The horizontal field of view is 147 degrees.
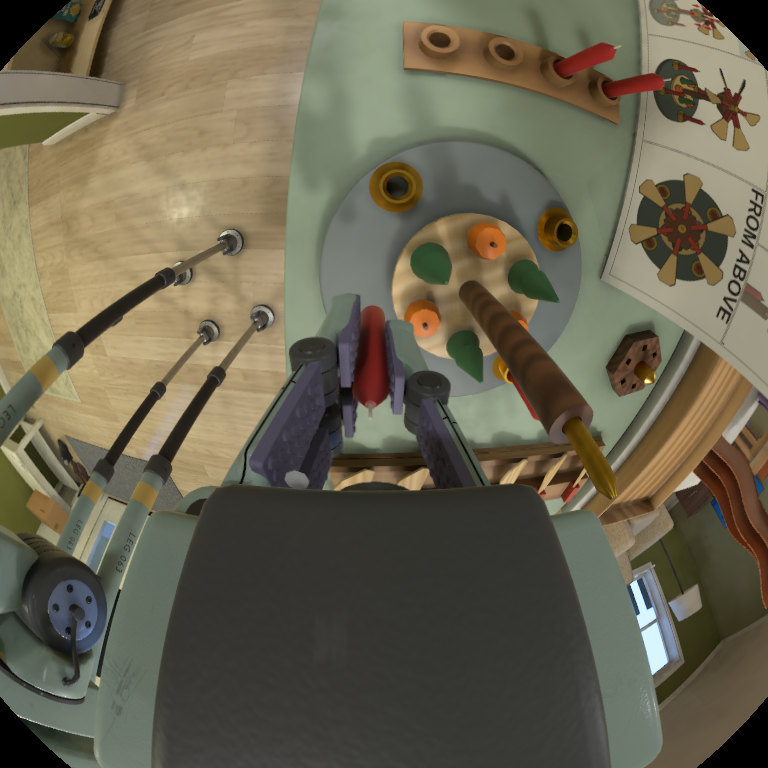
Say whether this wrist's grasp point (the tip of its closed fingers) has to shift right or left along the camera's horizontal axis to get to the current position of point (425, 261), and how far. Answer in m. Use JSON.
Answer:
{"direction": "right", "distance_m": 0.030}

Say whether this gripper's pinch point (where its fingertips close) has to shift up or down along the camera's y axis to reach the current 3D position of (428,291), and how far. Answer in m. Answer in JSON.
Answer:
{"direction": "up", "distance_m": 0.055}

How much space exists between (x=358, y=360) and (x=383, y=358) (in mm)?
10

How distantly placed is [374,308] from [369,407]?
75mm

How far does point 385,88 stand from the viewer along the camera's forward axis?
14.4 cm

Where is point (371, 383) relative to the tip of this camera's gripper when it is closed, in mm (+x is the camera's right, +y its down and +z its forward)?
(1, 13, -25)

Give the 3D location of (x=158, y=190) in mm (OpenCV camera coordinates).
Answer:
(-820, -704, 701)

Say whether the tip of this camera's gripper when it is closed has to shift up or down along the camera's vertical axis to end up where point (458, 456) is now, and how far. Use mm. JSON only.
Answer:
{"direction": "down", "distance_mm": 32}

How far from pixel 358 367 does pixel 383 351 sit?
16mm

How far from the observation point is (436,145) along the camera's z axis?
160mm

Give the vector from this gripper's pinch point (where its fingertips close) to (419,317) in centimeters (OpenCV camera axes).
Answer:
(2.9, -3.2, 6.9)

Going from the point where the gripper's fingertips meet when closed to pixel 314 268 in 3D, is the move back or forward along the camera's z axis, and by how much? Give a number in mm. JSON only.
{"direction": "forward", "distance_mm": 100}

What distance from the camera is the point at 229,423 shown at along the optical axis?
4.468ft

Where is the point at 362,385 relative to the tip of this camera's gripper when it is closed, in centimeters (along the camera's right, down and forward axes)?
(-0.3, 1.4, -2.5)

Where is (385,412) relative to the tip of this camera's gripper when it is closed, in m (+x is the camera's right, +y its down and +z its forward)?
(0.007, 0.045, 0.196)

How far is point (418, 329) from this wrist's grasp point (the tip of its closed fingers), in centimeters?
8.4

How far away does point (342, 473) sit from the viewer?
14.91 inches

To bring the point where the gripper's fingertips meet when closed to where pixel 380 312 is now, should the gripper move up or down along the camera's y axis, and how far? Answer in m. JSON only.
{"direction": "up", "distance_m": 0.026}

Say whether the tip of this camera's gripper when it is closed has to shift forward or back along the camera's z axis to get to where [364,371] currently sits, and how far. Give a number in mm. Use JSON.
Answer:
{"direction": "back", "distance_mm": 21}

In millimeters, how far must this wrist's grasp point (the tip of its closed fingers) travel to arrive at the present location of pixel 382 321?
28
